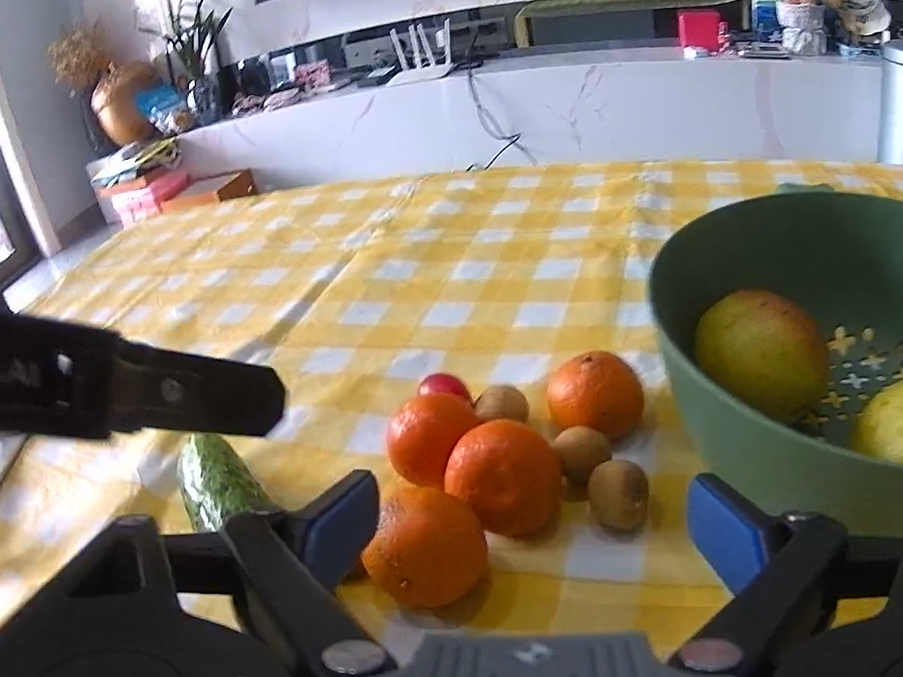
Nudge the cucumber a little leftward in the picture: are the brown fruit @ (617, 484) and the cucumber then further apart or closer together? Further apart.
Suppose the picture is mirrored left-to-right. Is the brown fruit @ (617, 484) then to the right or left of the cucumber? Left.
